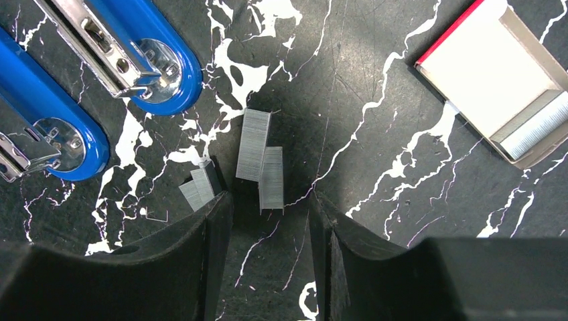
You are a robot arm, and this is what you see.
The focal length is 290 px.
Query: Tell me the distance between the camera and the spot at x=153, y=218. Reply in plain English.
Result: The camera is 166 millimetres from the spot at x=153, y=218.
Query: Which is closer to where the photo was taken from, the spot at x=544, y=225 or the spot at x=5, y=131? Reply in plain English.
Result: Looks like the spot at x=5, y=131.
Query: Does the spot at x=370, y=115 sit beyond the 290 millimetres mark from the camera?
Result: No.
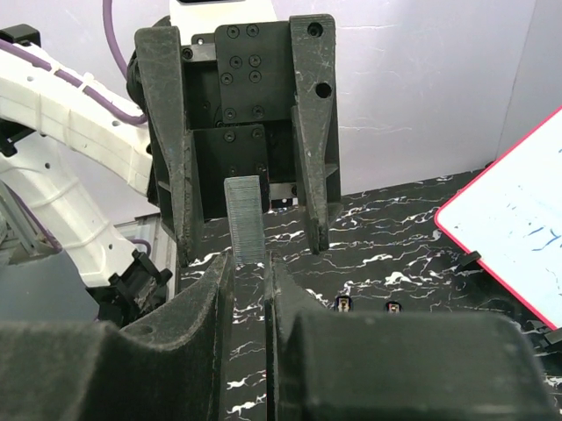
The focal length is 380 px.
Query: Tell me the distance between the camera and the spot at x=1, y=259. Reply in plain English.
Result: The camera is 763 millimetres from the spot at x=1, y=259.
Query: Which is closer to where the photo was taken from, the spot at x=111, y=70 or the spot at x=5, y=152? Reply in plain English.
Result: Looks like the spot at x=5, y=152.
Query: Does the spot at x=38, y=109 sit beyond the 180 millimetres mark from the camera?
Result: Yes.
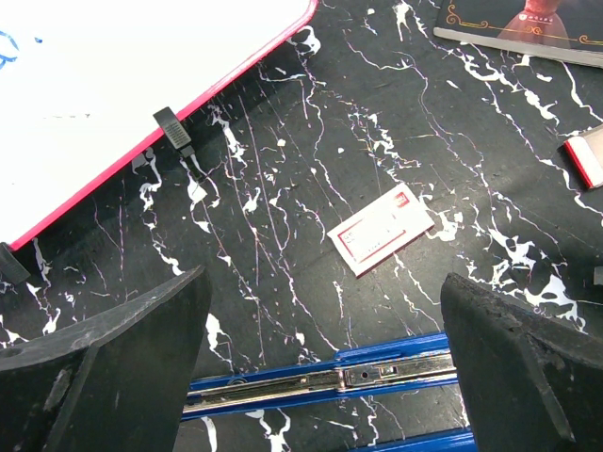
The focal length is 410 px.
Query: Tell me the distance between the camera and the spot at x=407, y=290. Reply in plain English.
Result: The camera is 290 millimetres from the spot at x=407, y=290.
Query: Which is closer to where the photo was taken from, the spot at x=505, y=257 or the spot at x=545, y=351? Reply in plain English.
Result: Looks like the spot at x=545, y=351.
Query: Does the spot at x=469, y=227 sit beyond the 200 millimetres mark from the camera?
Result: Yes.
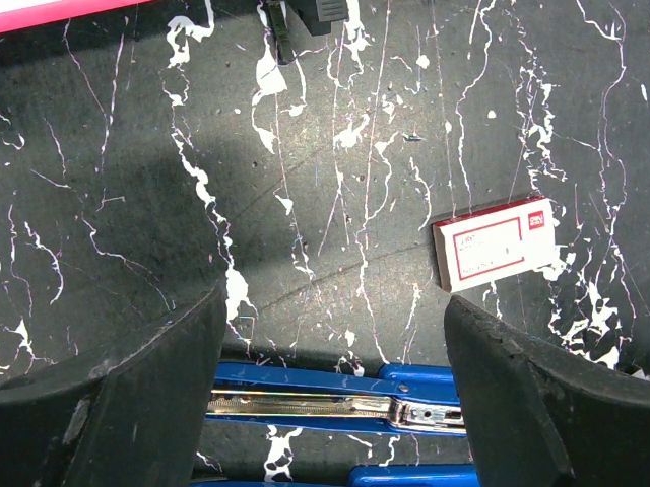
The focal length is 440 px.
Query: Tell me the distance between the camera and the spot at x=371, y=264. Reply in plain English.
Result: The camera is 241 millimetres from the spot at x=371, y=264.
Query: Which is closer to where the photo was taken from, the spot at x=634, y=96 or the spot at x=230, y=399? Reply in plain English.
Result: Looks like the spot at x=230, y=399.
Query: Does the spot at x=262, y=320 sit beyond the 530 millimetres mark from the camera?
Result: No.
